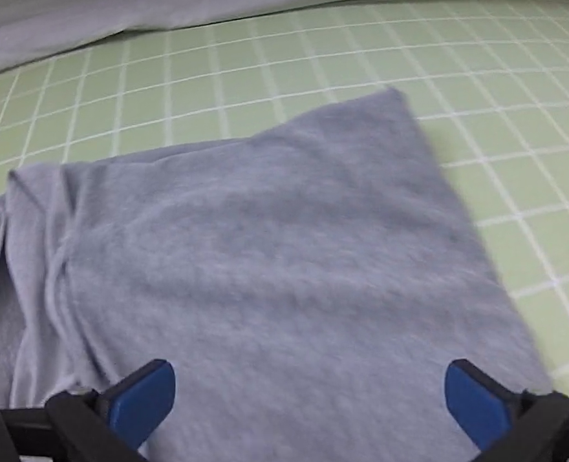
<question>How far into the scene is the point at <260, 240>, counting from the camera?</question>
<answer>243 mm</answer>
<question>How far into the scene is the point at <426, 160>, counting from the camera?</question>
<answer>265 mm</answer>
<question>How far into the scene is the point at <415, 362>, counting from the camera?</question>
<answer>197 mm</answer>
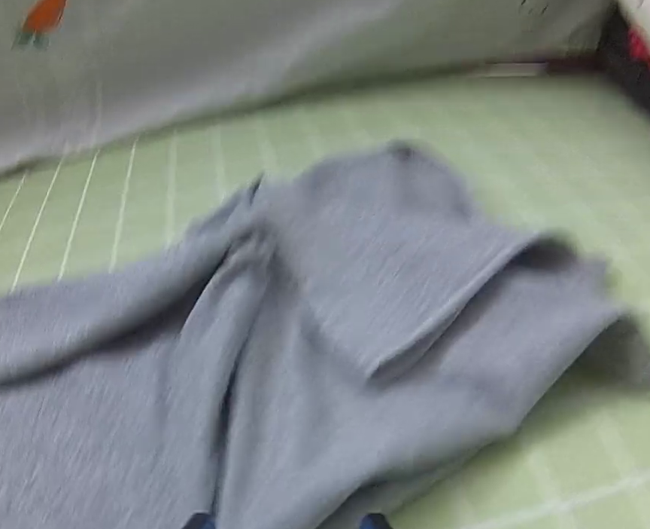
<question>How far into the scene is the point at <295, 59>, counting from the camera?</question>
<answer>459 mm</answer>
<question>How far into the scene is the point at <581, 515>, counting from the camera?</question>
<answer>190 mm</answer>
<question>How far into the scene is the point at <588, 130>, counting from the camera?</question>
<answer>432 mm</answer>
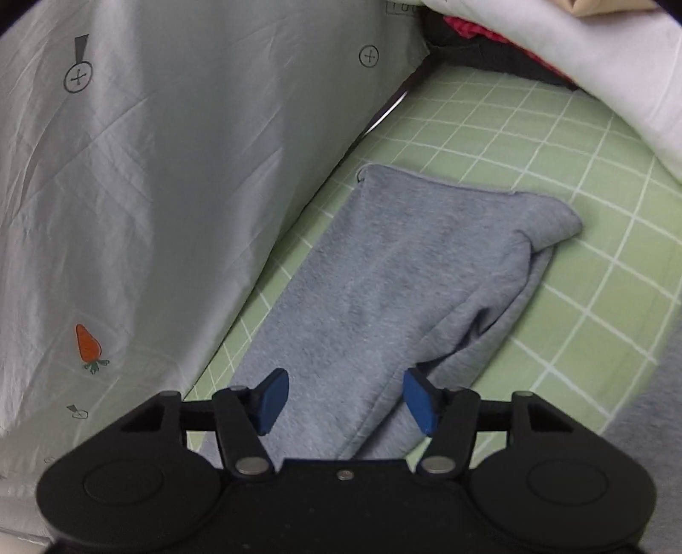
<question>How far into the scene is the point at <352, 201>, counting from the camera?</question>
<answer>276 mm</answer>
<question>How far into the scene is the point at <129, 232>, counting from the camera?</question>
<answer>243 mm</answer>
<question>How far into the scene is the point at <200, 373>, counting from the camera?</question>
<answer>328 mm</answer>
